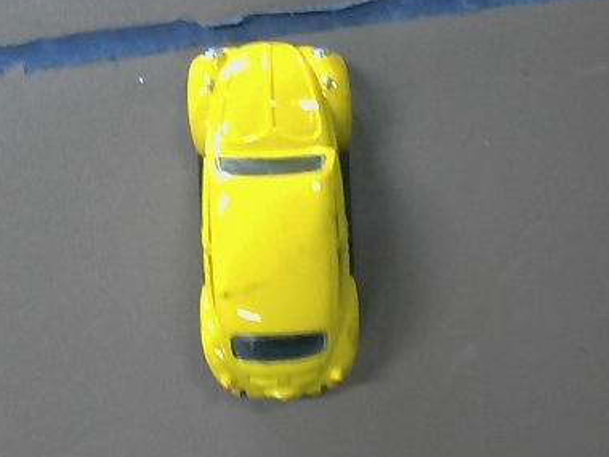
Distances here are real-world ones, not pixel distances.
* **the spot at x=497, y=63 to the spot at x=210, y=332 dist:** 4.9in.
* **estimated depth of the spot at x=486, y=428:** 9.5in.
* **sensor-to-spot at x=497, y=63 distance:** 9.3in.
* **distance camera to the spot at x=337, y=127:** 8.6in.
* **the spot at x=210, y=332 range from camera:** 8.6in.
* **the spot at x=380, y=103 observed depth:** 9.3in.
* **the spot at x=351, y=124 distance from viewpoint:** 9.3in.
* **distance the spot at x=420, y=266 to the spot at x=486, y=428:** 2.3in.
